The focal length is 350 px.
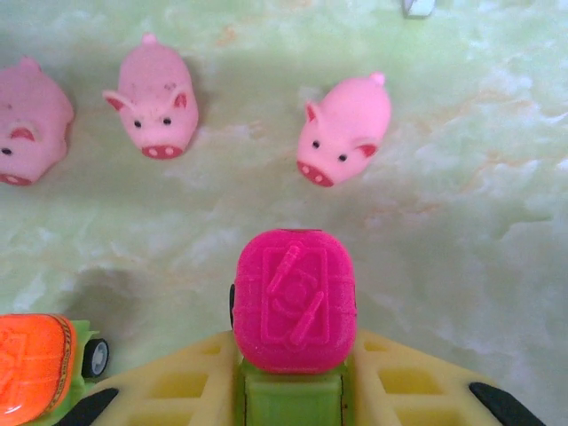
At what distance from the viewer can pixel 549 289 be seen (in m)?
0.140

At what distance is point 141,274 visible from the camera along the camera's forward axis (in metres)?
0.138

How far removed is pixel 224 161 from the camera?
154 millimetres

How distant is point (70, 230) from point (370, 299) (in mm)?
126

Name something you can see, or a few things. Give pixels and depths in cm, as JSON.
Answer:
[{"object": "pink pigs", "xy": [343, 128], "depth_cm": 13.1}, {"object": "tabletop", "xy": [461, 231], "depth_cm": 14.6}, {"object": "pink-topped blocky toy", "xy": [295, 311], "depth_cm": 6.7}]

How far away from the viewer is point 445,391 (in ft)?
0.199

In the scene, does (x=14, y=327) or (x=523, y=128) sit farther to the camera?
(x=523, y=128)

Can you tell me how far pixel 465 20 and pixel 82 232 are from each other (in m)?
0.216

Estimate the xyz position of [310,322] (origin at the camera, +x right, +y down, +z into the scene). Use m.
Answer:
(0.005, 0.021, 0.066)

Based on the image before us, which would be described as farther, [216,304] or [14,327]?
[216,304]

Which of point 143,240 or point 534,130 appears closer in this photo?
point 143,240

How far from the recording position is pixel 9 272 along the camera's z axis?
0.136m

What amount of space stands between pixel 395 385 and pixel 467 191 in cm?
11.0

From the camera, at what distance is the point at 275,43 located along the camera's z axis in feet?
0.574

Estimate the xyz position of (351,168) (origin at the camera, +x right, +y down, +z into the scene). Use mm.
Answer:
(25, -18, 136)

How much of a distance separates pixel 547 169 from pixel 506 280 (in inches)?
2.31

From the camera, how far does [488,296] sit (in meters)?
0.138

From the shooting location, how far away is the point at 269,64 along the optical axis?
171 millimetres
